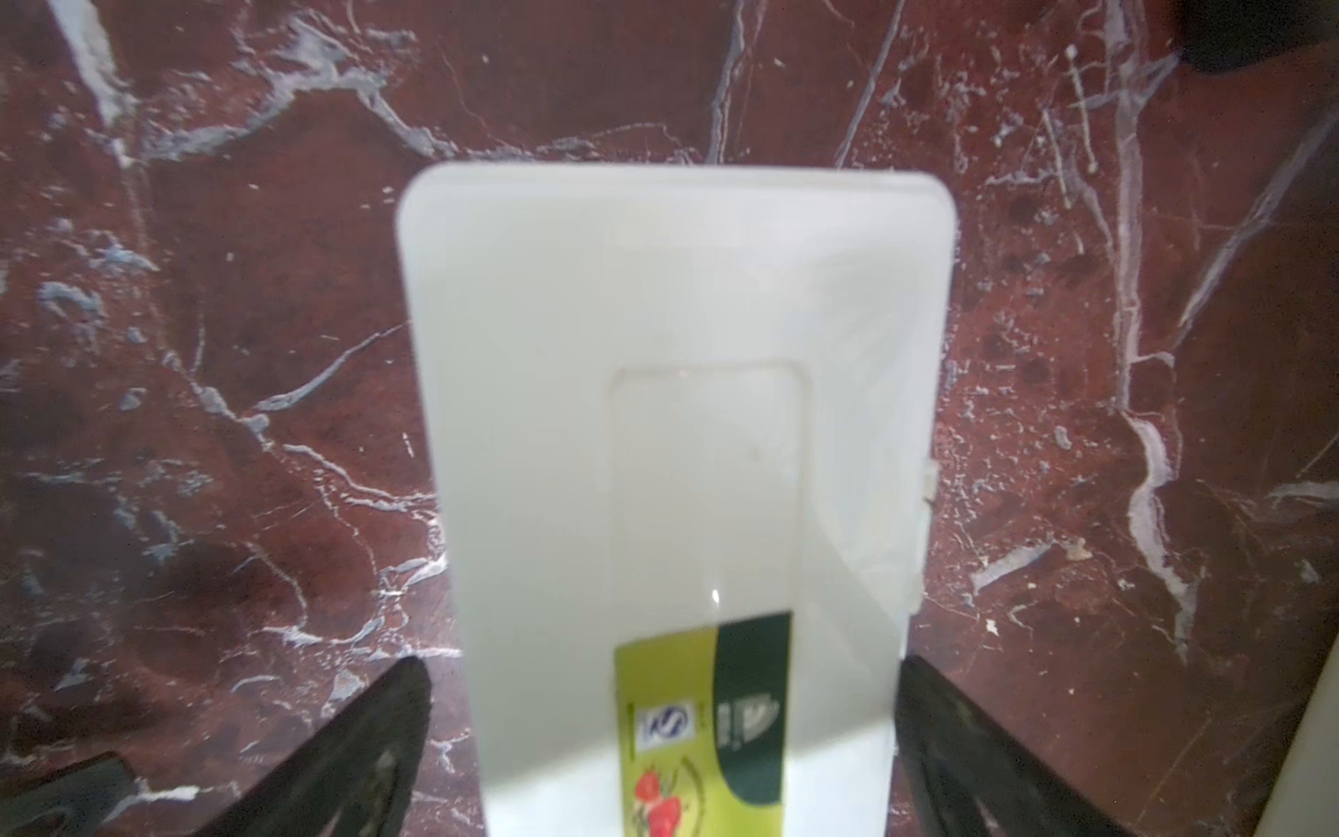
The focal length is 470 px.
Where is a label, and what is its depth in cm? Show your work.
Pixel: (699, 681)
Edges: (618, 725), (784, 725)
Apparent span = 784 − 618 = 166 px
Actual span ≈ 3.0 cm
Distance = focal length × actual span ÷ apparent span = 470 × 3.0 ÷ 166 = 8.5 cm
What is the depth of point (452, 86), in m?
0.137
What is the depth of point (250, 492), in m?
0.159
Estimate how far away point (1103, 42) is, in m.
0.145
